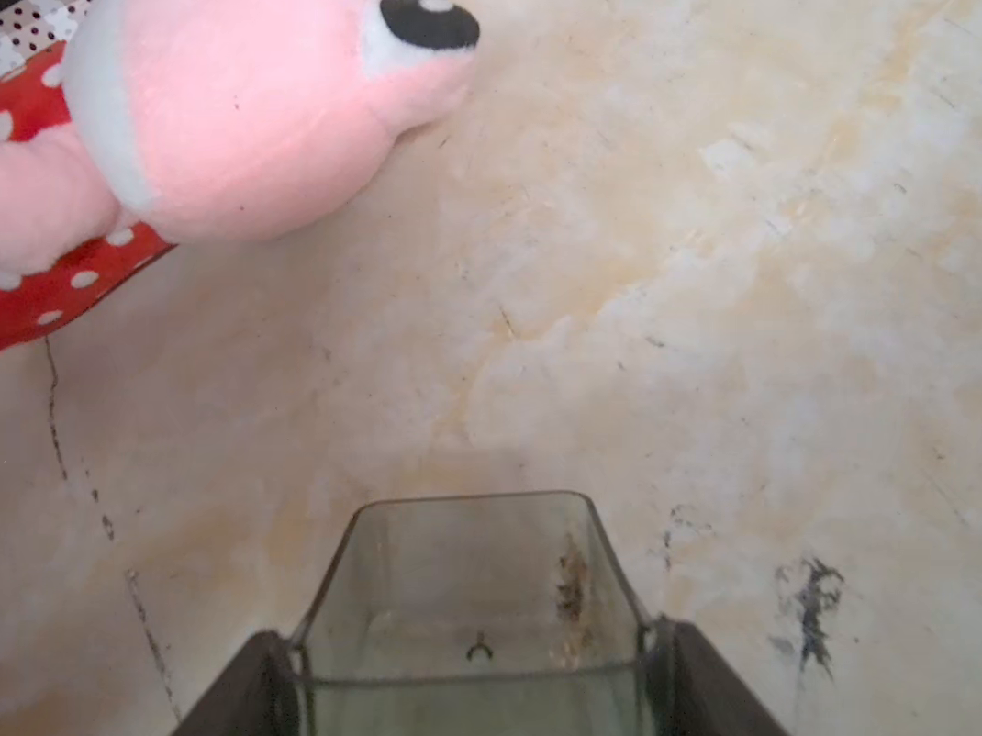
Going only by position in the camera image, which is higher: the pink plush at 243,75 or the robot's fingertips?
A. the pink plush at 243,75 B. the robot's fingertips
A
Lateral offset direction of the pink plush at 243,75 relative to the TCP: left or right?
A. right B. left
B
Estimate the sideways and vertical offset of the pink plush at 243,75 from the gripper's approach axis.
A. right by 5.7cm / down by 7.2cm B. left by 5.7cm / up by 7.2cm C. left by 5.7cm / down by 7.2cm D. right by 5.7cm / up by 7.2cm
B
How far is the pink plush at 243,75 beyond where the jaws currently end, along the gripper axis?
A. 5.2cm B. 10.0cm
B
